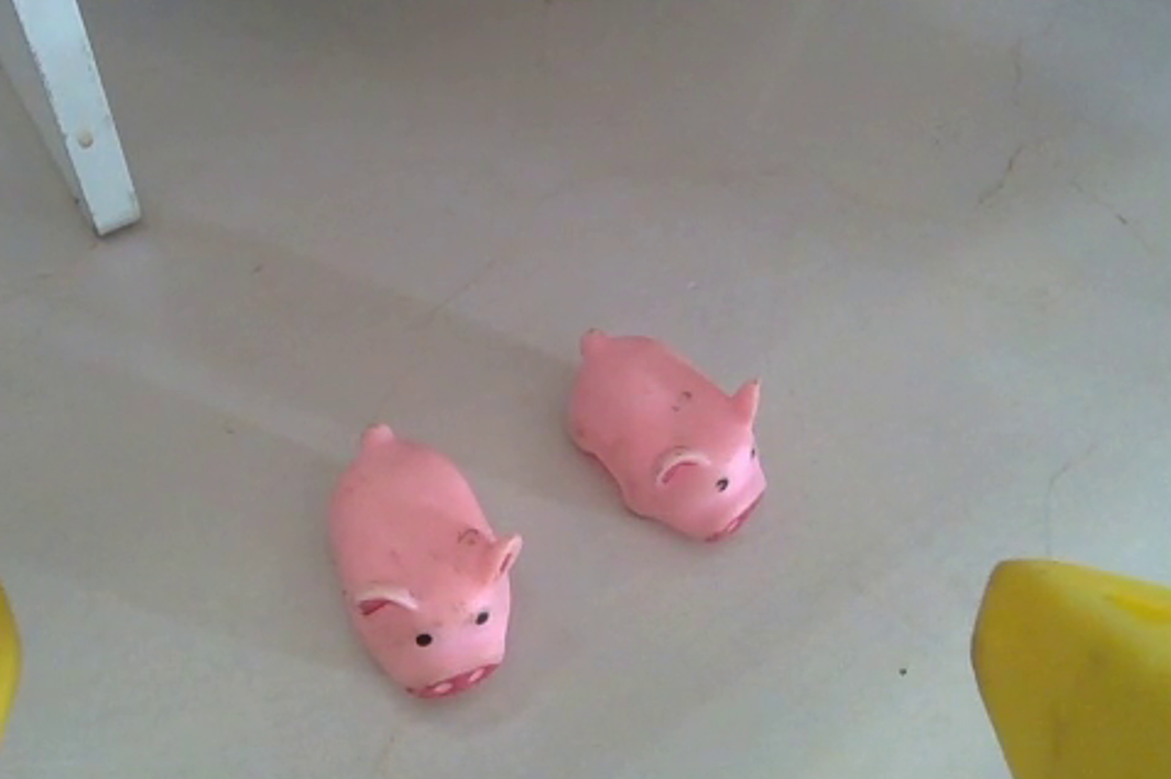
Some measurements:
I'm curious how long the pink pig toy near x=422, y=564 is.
approximately 45 mm
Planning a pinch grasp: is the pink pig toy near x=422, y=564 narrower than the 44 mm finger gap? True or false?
true
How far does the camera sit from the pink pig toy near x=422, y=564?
approximately 175 mm
